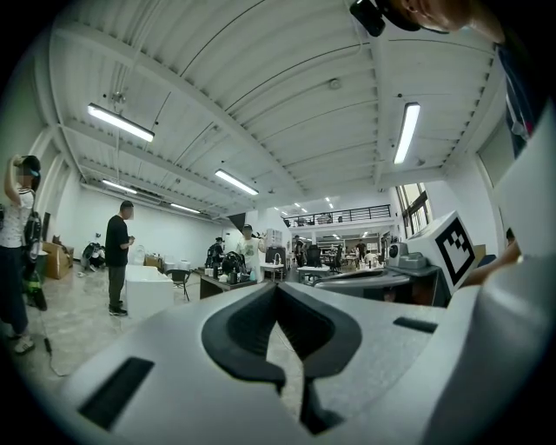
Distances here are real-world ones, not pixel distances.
The distance from the spot at column 196, row 235 to the spot at column 184, row 197 is 5.3 feet.
Depth-wise, the spot at column 212, row 144 exceeds the spot at column 222, row 278 by 1.6 feet.
The spot at column 208, row 119 appears at a camera distance of 4.9 feet.
The camera is separated from the spot at column 307, row 185 by 11.2 feet.
The distance between the camera and the spot at column 258, row 211 comes out to 14.5 feet.
